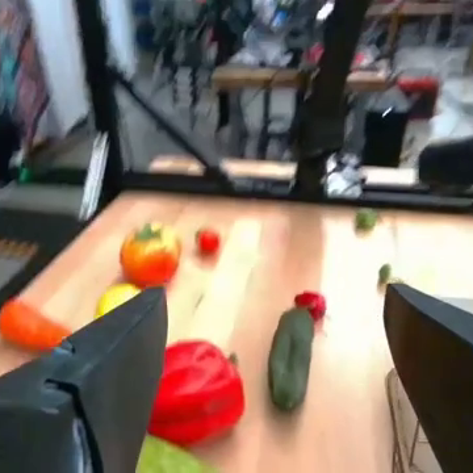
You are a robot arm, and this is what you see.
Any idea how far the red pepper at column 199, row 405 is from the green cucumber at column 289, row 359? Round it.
They're about 10 cm apart.
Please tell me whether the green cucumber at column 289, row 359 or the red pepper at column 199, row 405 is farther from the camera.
The green cucumber is further away.
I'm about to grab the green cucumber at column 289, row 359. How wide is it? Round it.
4 cm
